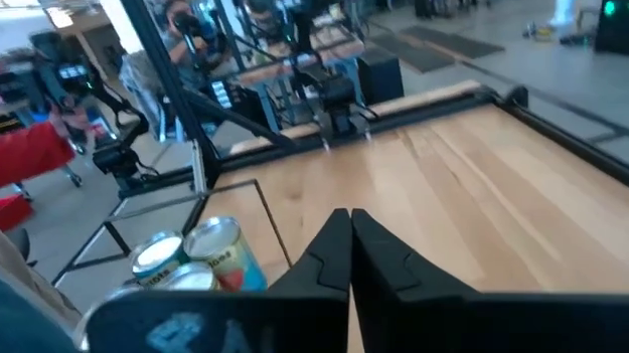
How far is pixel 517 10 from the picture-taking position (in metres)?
4.734

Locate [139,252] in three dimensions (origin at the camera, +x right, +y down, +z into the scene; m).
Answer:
(-0.209, 0.091, 0.389)

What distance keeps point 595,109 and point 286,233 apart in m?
2.650

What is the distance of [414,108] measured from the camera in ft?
2.815

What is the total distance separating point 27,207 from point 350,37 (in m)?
3.431

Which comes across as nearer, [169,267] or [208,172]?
[169,267]

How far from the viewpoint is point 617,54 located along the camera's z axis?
286.1cm

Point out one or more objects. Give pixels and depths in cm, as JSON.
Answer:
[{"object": "tabletop", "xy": [447, 186], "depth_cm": 56.6}]

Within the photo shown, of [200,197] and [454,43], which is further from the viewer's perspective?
[454,43]

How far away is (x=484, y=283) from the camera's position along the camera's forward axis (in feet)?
1.285

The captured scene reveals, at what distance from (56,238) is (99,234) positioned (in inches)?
17.44

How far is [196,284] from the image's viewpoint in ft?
1.044

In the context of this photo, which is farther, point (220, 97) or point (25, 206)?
point (25, 206)

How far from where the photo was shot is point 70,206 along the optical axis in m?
3.021

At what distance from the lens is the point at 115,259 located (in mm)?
2091

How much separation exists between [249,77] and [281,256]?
1.702 m

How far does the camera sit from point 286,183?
731mm

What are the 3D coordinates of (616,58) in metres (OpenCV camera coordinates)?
(2.626, -1.024, 2.802)
